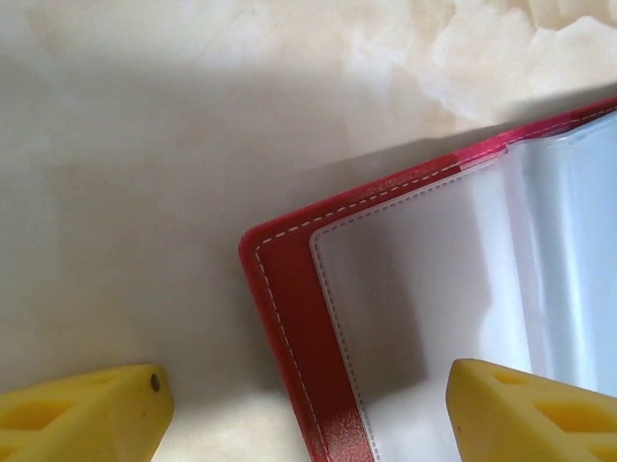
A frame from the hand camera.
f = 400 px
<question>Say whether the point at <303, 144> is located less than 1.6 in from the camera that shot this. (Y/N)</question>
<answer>N.</answer>
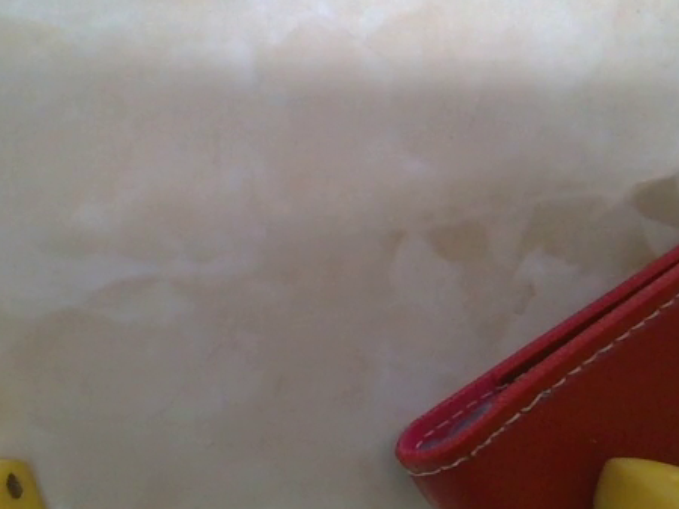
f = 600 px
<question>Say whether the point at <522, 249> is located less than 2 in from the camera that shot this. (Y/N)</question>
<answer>N.</answer>
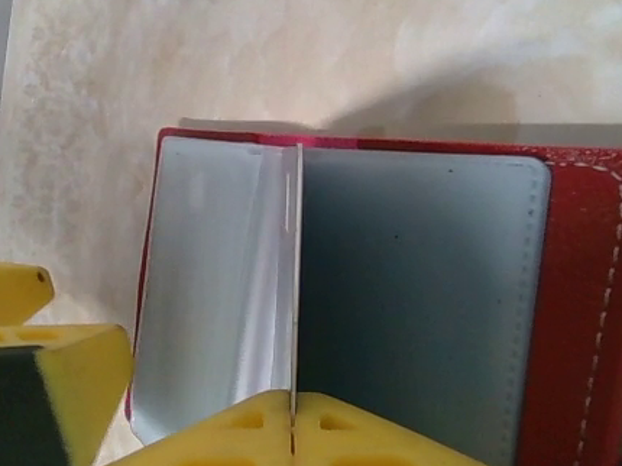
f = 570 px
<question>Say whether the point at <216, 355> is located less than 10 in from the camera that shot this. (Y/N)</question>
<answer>Y.</answer>
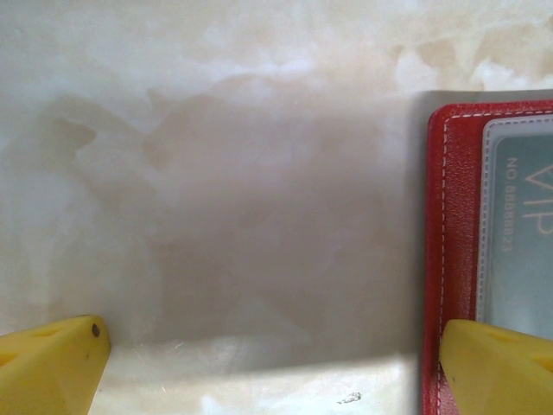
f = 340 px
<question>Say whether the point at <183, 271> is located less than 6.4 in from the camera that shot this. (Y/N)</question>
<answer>Y.</answer>
